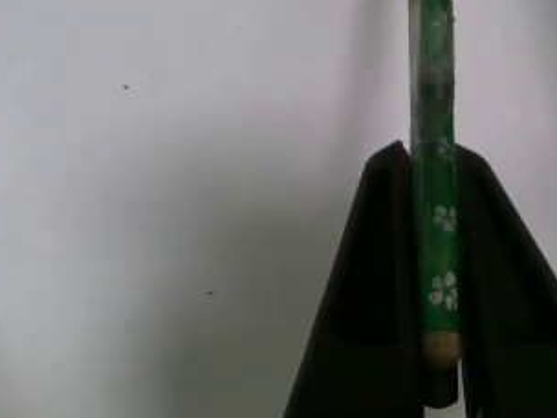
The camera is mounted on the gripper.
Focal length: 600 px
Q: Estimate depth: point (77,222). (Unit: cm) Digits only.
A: 17.0
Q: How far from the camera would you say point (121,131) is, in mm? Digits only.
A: 167
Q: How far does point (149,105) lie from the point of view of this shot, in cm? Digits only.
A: 16.7
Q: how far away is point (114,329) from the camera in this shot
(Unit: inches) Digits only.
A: 6.9
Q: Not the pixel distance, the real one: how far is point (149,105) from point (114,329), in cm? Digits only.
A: 6.2
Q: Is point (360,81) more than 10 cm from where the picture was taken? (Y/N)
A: Y
